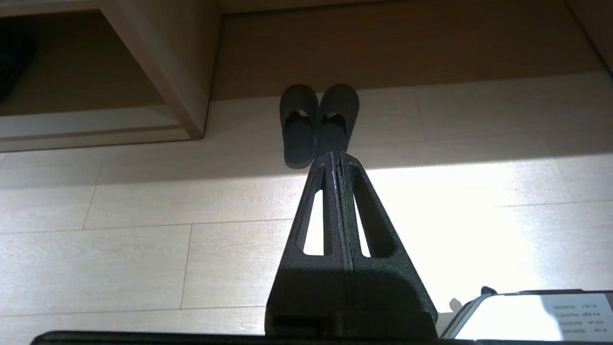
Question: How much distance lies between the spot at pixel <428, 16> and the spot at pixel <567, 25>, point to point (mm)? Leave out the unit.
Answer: 418

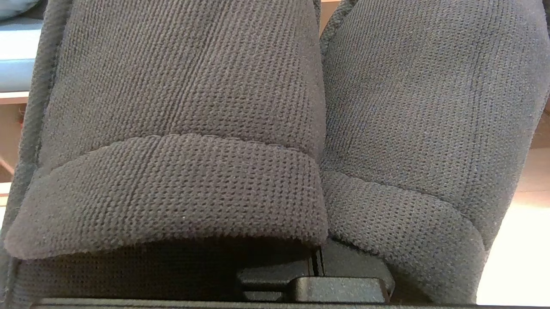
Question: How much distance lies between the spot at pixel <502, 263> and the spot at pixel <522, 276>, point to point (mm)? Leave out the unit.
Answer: 47

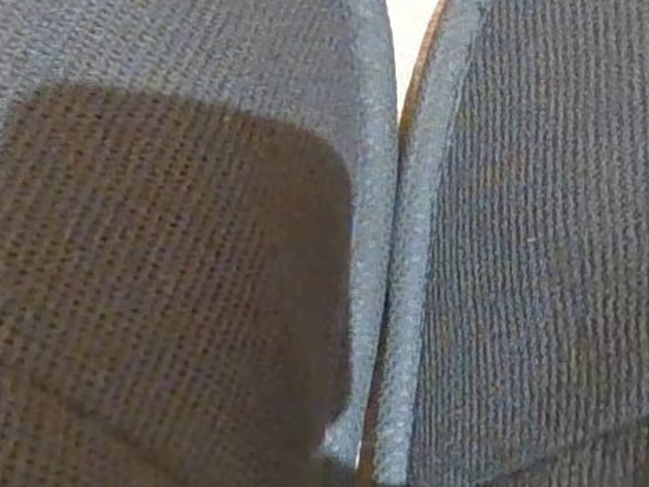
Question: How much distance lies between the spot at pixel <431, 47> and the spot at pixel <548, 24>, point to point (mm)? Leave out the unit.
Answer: 21

